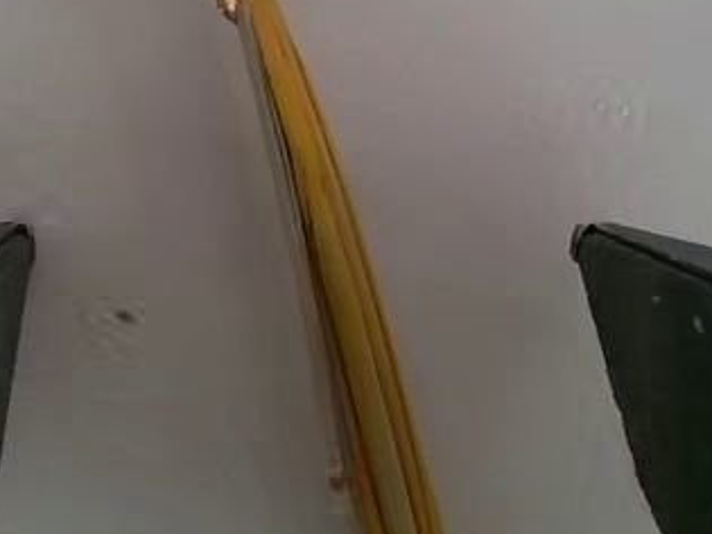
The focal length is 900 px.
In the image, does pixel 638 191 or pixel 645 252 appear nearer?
pixel 645 252

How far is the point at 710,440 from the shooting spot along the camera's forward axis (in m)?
0.082

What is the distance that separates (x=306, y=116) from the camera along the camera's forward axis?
0.354 ft

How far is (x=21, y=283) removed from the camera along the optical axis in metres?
0.098

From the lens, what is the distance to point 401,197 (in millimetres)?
116

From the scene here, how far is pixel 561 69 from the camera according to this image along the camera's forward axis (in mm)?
124

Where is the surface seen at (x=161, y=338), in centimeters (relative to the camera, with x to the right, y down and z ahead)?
(-2.4, 0.9, 11.1)

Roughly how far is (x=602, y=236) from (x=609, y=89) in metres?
0.032

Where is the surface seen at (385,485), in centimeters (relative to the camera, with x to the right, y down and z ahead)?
(0.3, 2.6, 11.0)

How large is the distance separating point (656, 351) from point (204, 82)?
2.36 inches

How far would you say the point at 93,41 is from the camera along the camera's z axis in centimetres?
10.8

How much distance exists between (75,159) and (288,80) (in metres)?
0.029

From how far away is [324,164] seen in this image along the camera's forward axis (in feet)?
0.356

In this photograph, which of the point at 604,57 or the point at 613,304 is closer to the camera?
the point at 613,304

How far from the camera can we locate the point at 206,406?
4.39 inches

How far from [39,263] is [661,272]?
70 millimetres

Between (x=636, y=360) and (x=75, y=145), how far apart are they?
2.70 inches

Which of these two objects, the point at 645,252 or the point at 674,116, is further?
the point at 674,116

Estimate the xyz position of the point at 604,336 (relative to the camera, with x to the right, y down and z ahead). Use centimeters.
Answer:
(2.6, 0.7, 10.2)

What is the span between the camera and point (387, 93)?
0.116 m

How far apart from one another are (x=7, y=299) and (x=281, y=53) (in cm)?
4.4
